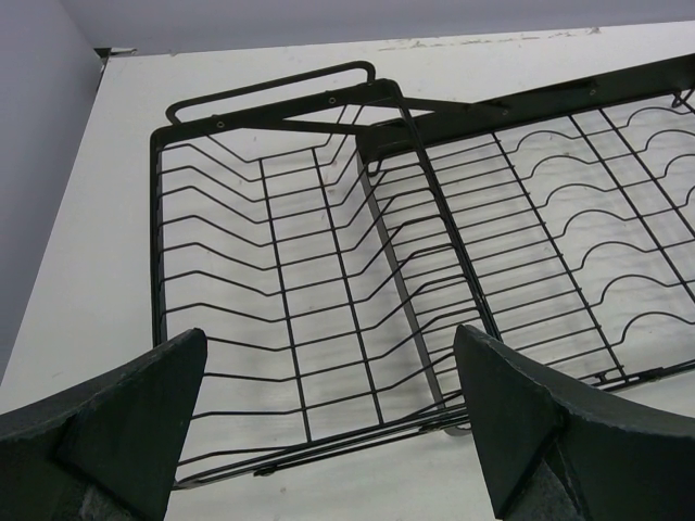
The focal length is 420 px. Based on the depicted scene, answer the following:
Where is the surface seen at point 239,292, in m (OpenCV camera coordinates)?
(-0.111, 0.027, 0.408)

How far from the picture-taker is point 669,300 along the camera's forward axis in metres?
0.379

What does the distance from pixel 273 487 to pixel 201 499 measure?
0.057 metres

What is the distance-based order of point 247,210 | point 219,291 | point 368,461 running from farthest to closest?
point 247,210 → point 219,291 → point 368,461

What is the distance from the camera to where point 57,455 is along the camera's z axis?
0.072 meters

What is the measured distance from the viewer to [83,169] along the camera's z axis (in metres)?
0.487

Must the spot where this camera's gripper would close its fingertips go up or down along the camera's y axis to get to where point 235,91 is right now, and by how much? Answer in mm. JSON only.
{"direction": "up", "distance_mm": 160}

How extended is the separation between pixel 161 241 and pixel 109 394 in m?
0.233

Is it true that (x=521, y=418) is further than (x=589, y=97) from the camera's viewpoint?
No

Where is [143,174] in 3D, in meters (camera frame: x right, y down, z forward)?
(-0.240, -0.102, 0.479)

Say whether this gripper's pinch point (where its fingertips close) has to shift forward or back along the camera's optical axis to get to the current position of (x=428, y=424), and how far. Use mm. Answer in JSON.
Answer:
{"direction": "forward", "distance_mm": 100}

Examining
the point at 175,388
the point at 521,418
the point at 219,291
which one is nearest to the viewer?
the point at 521,418

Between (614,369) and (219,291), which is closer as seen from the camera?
(614,369)

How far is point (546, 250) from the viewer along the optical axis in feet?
1.334

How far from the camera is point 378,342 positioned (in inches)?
14.91

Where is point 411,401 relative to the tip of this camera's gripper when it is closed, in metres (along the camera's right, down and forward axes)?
(0.055, 0.090, 0.205)

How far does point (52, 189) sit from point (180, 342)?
0.487m

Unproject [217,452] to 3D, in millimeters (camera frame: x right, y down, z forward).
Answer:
(-113, 155, 347)

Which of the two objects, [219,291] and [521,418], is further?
[219,291]

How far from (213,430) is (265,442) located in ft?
0.152

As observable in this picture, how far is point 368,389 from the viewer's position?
36.2cm

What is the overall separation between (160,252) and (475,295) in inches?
8.40

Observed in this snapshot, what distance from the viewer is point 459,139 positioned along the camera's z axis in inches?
18.17

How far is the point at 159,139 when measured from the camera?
0.342m

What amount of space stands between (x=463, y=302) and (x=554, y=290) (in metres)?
0.086

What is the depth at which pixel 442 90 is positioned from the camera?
20.14 inches

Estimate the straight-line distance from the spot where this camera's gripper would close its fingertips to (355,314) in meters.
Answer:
0.243
